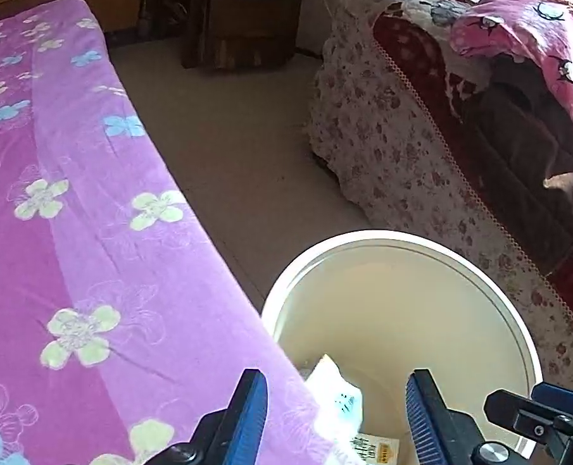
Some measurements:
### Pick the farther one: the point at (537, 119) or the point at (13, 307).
point at (537, 119)

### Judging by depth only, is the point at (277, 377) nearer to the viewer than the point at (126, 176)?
yes

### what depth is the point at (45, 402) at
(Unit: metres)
0.138

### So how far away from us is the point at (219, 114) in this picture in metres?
1.127

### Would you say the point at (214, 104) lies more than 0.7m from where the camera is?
yes

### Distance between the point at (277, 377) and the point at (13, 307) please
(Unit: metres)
0.143

